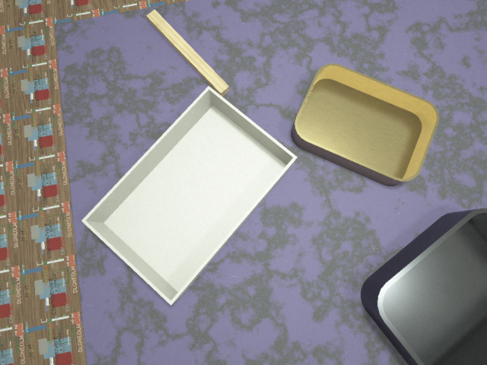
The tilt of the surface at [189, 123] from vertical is 0 deg.
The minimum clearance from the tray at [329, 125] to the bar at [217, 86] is 14.0 centimeters.
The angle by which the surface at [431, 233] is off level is 90 deg.
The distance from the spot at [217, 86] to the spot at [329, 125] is 22.5 centimeters.
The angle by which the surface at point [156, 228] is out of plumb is 90 deg.
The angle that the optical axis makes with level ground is 79 deg.
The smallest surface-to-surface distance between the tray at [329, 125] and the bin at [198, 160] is 3.7 centimeters.
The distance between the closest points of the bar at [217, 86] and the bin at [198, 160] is 2.0 centimeters.
